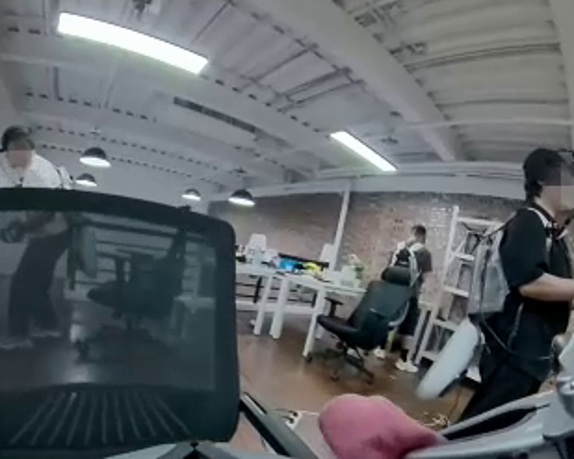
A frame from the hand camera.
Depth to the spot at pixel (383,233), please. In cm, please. 489.8
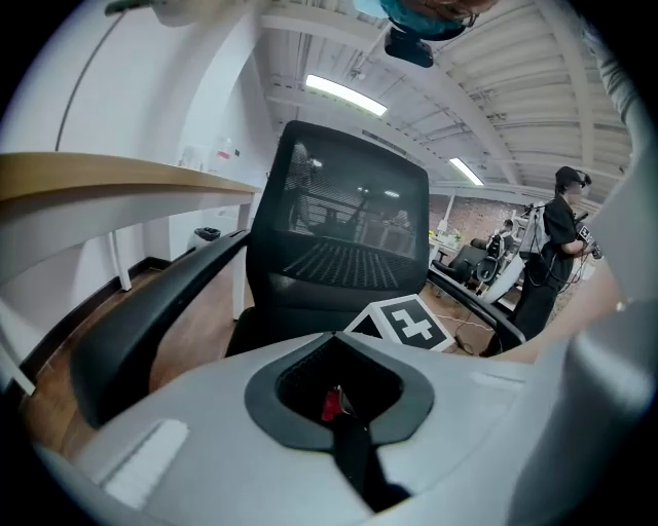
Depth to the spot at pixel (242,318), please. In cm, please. 33.8
